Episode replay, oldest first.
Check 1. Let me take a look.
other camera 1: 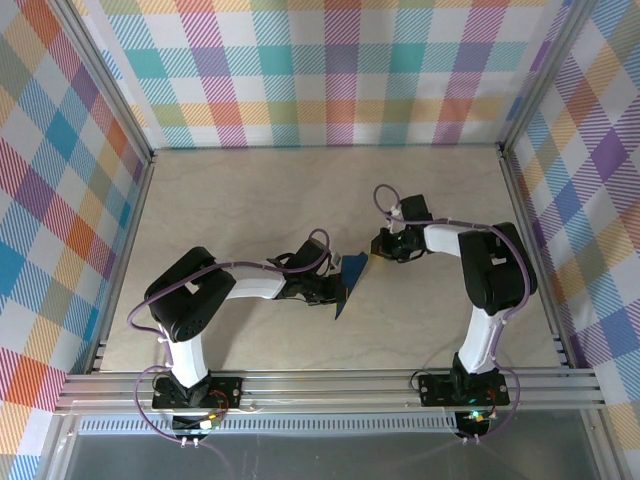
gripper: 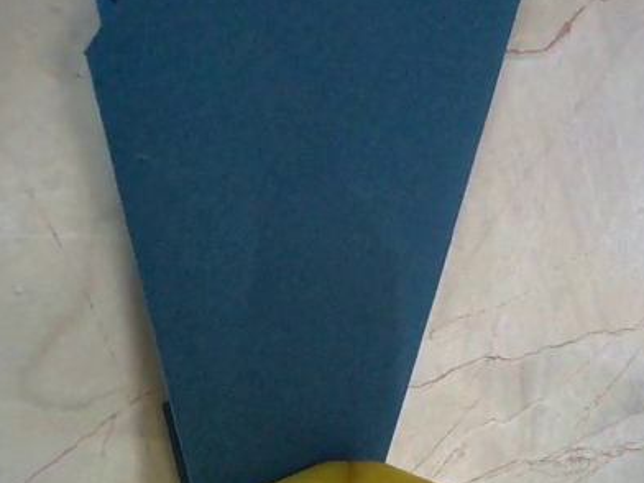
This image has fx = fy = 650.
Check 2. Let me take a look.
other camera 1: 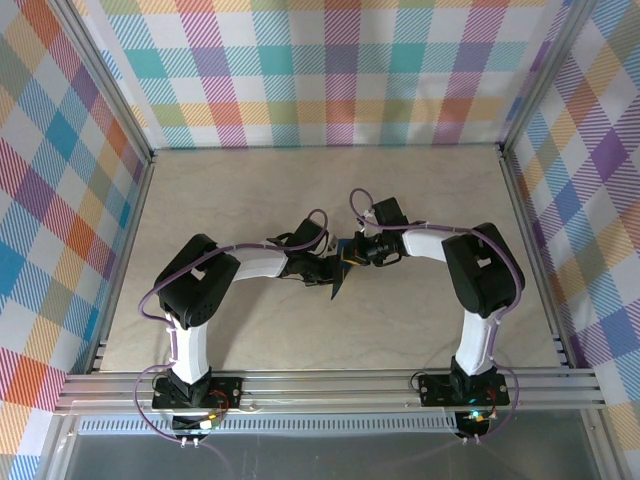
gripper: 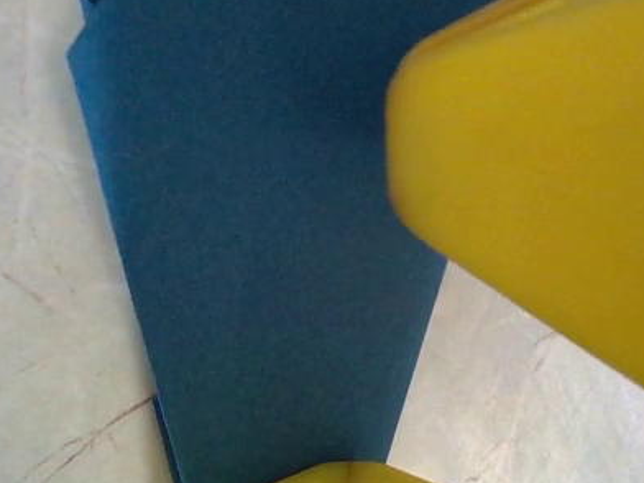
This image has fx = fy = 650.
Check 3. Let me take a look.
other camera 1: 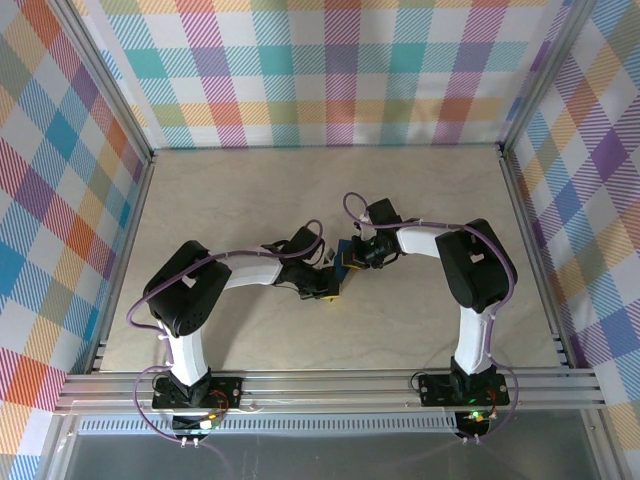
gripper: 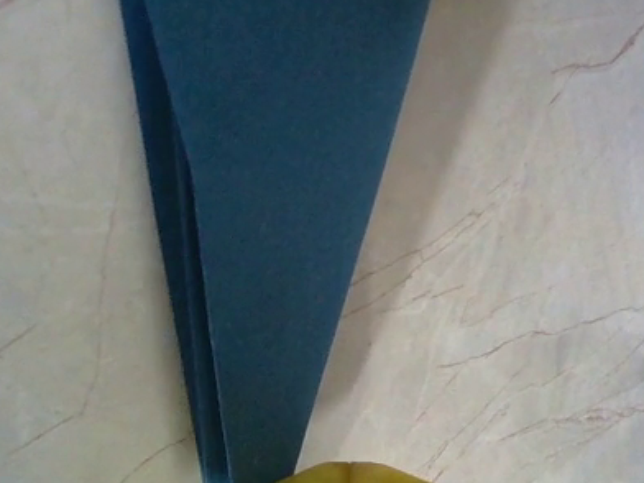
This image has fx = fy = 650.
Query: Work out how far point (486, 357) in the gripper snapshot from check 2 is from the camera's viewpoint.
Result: 10.9 cm.
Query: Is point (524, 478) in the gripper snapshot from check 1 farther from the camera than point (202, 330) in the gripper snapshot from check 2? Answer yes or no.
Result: Yes.
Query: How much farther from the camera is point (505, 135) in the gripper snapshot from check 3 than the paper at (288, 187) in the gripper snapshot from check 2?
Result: 2.6 cm.
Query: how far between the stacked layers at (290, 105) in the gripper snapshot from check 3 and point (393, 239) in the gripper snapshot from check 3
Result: 2.8 cm.
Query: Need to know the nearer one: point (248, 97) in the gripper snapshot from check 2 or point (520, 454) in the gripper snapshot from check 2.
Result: Point (248, 97) in the gripper snapshot from check 2.
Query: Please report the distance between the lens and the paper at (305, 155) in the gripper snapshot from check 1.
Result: 7.5 cm.
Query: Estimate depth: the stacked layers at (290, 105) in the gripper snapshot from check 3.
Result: 7.4 cm.
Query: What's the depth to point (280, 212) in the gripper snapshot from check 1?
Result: 7.5 cm.
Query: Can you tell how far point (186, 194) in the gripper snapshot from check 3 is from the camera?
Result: 7.0 cm.
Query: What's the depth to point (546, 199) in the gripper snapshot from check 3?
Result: 11.5 cm.
